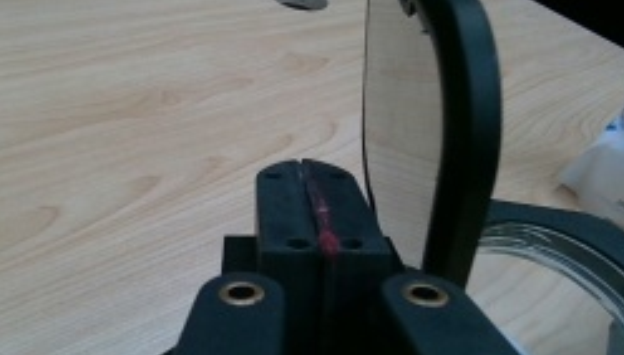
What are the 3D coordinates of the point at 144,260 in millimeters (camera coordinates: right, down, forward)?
(-70, 35, 221)

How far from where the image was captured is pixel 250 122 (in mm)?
310

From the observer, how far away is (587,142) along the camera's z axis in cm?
38.4

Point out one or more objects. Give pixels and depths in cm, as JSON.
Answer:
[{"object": "raised lid", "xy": [431, 114], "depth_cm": 8.8}]

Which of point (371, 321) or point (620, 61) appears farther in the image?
point (620, 61)

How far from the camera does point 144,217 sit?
238 mm

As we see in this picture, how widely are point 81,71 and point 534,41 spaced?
14.84 inches

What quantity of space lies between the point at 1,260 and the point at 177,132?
0.375 ft

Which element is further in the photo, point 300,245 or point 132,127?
point 132,127

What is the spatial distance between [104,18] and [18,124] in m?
0.126

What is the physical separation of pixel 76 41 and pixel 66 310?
0.198m

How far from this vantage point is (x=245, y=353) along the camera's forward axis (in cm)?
5.9

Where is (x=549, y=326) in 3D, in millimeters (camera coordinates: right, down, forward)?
(103, 65, 253)

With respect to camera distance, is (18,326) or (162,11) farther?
(162,11)

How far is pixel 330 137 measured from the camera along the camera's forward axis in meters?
0.317

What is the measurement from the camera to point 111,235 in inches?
8.90

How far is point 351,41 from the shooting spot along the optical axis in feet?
1.356

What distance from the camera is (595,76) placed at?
0.463 meters
